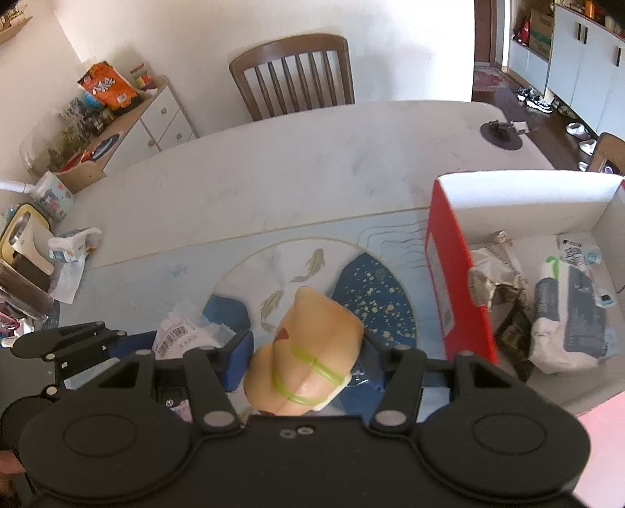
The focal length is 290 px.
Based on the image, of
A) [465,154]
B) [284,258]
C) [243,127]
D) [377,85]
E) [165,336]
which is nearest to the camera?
[165,336]

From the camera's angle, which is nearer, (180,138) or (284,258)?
(284,258)

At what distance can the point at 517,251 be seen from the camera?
27.5 cm

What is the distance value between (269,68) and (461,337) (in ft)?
3.704

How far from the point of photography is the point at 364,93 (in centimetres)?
104.8

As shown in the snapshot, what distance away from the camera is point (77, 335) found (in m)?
0.160

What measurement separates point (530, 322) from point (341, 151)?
14.01 inches

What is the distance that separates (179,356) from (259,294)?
6.68 inches

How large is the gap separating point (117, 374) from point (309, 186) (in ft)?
1.209

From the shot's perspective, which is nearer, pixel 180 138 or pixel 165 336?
pixel 165 336

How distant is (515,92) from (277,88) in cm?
214.2

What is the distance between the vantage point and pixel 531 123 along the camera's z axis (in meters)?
1.437

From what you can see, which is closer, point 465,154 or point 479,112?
point 465,154

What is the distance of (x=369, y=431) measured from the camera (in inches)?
2.07

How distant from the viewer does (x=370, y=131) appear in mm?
443

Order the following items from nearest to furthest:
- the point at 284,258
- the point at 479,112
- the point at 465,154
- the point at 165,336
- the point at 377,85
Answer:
the point at 165,336
the point at 284,258
the point at 465,154
the point at 479,112
the point at 377,85

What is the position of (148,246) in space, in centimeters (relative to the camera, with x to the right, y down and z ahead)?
(-25.5, -3.3, 42.0)

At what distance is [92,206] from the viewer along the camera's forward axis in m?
0.556

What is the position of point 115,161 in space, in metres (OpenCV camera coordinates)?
(-0.555, -0.304, 0.669)

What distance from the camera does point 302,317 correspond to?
123mm

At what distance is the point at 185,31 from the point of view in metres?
0.760

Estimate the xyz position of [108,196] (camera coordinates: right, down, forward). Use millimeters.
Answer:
(-463, -164, 552)

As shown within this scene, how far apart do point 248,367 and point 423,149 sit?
16.08 inches
